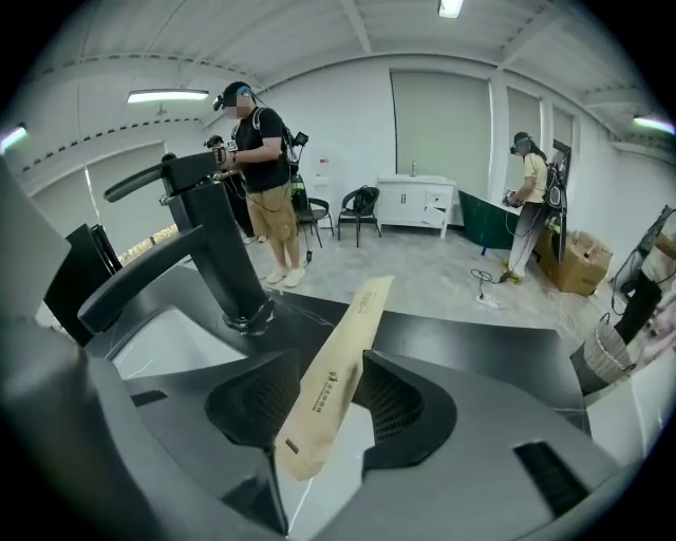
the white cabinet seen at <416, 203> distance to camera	1.89 meters
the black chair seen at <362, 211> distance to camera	1.91 meters
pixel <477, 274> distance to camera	1.32 meters
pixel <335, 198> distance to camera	2.67 meters
